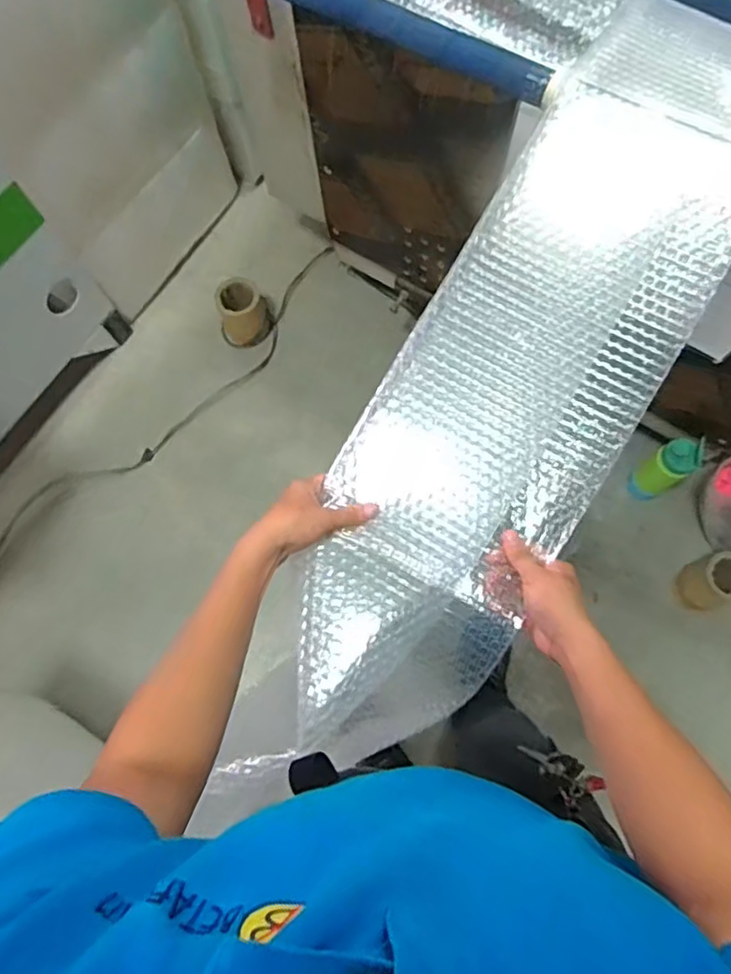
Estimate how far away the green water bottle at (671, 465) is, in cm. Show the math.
Opposite edges: (630, 492), (703, 441)
Real span ≈ 18.3 cm
Span in pixels = sqrt((703 - 630)^2 + (492 - 441)^2) = 89 px
Focal length ≈ 620 px
Distance = focal length * real span / span in pixels = 620 * 18.3 / 89 = 127.5 cm
